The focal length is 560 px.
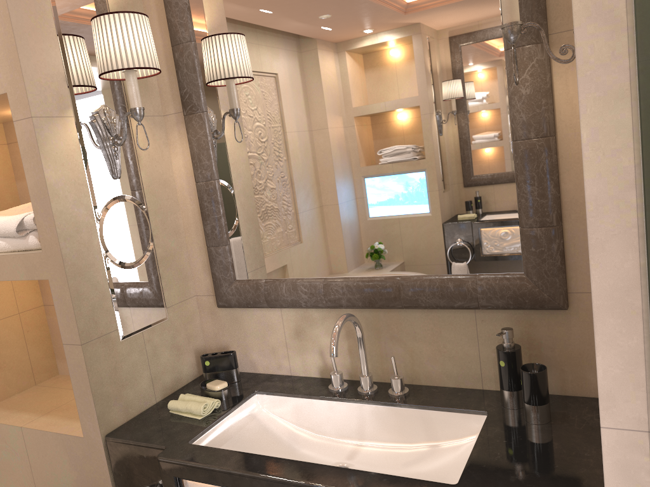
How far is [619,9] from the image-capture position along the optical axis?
0.65m

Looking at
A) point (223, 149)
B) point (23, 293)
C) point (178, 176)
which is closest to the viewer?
point (223, 149)

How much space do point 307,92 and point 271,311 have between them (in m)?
0.72

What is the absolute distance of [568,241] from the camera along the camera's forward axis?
1.42m

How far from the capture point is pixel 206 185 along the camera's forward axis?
6.08 ft

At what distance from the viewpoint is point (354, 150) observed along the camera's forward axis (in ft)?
5.29

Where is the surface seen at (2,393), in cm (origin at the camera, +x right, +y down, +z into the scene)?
(-119, 56, 208)

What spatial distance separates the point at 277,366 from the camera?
1923 mm

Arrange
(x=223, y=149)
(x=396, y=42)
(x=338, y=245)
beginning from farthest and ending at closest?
(x=223, y=149)
(x=338, y=245)
(x=396, y=42)

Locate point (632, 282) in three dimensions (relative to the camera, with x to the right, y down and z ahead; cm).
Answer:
(38, 5, 70)

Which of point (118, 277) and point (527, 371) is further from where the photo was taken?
point (118, 277)

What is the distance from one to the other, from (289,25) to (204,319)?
3.43 feet

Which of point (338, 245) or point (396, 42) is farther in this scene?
point (338, 245)

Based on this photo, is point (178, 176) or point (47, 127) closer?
point (47, 127)

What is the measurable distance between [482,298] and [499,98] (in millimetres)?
520

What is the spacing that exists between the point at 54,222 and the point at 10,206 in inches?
30.0

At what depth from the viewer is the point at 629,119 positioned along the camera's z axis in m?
0.66

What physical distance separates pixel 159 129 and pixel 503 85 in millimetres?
1126

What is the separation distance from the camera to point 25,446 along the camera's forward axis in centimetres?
183

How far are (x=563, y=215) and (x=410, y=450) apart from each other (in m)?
0.75

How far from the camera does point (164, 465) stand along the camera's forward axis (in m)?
1.47

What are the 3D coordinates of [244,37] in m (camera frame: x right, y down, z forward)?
(-0.24, -0.62, 1.70)

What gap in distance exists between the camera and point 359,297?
1.68 meters
